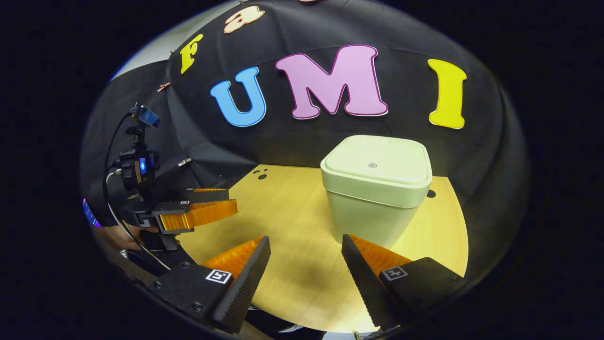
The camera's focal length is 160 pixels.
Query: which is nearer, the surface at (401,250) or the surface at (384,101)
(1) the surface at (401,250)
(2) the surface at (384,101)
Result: (1) the surface at (401,250)
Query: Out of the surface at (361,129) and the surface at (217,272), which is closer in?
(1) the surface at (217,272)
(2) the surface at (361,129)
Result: (1) the surface at (217,272)
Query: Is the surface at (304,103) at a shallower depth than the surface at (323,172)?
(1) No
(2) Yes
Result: (1) No
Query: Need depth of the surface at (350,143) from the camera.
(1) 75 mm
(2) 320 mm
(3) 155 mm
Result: (2) 320 mm
